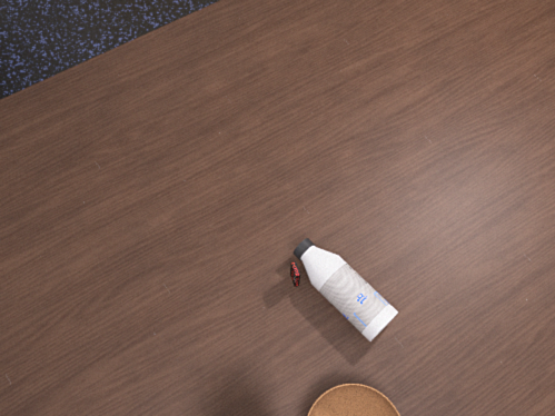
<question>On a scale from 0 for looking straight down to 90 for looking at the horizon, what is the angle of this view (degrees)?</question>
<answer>~25 deg</answer>
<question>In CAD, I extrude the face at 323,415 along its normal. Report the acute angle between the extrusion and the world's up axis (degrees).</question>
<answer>~46 deg</answer>
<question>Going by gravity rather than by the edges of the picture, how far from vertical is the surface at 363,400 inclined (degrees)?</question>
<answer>~42 deg</answer>
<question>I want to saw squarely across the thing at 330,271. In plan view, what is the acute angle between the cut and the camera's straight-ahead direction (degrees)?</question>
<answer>~46 deg</answer>
